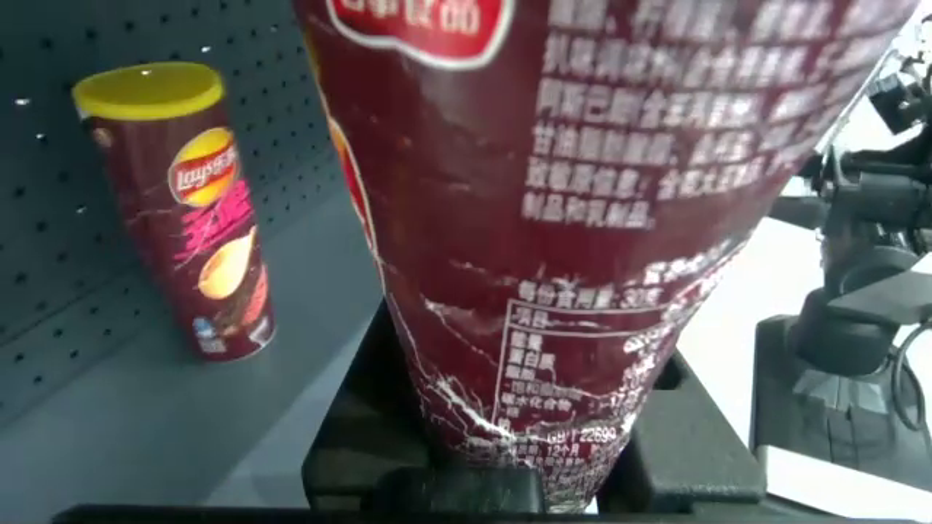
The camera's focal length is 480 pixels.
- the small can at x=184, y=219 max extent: 0.201 metres.
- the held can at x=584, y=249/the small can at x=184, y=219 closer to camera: The held can.
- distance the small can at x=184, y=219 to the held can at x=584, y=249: 0.299 metres.
